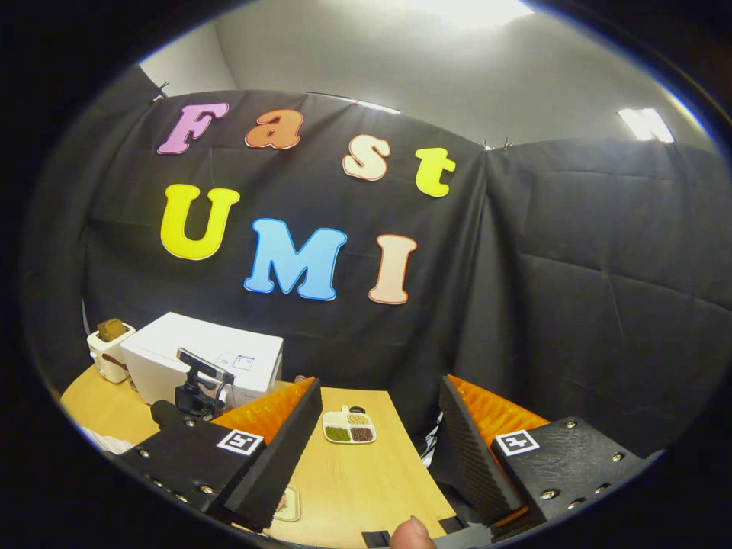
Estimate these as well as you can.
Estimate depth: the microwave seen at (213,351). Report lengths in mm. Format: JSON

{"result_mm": 507}

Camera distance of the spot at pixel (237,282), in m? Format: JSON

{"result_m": 0.795}

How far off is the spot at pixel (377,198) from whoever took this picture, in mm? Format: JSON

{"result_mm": 890}

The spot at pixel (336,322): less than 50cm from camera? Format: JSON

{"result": false}

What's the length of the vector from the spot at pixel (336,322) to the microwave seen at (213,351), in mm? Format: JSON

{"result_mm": 474}

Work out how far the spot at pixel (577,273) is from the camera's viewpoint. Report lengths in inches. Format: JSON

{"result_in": 22.2}

